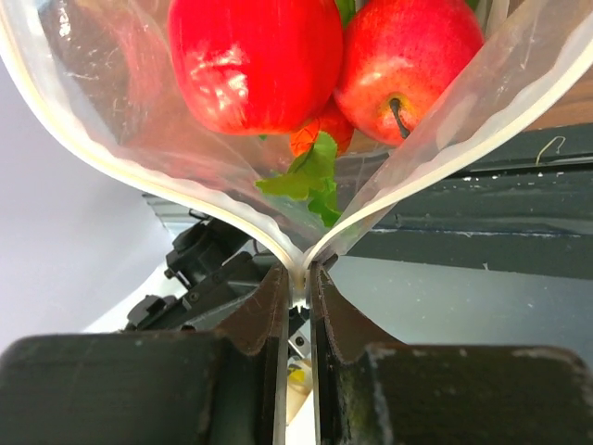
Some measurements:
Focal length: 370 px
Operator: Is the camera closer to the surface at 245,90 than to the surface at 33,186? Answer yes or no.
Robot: Yes.
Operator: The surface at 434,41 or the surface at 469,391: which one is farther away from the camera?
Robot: The surface at 434,41.
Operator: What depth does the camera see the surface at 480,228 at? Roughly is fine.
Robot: About 35 cm.
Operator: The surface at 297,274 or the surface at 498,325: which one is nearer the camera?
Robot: The surface at 297,274.
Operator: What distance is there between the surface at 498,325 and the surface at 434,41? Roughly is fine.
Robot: About 37 cm.
